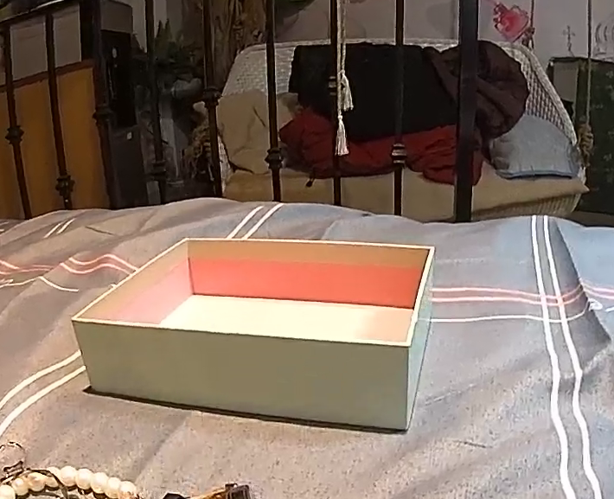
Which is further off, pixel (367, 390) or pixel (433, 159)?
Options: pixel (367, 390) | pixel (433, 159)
pixel (433, 159)

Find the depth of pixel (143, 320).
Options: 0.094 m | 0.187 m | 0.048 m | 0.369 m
0.369 m

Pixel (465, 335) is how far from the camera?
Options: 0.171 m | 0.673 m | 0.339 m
0.339 m

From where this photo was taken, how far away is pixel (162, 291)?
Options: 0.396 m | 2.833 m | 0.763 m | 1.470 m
0.396 m

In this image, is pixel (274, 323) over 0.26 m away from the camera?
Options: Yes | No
Yes

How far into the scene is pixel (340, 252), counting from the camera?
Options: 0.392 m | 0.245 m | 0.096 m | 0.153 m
0.392 m

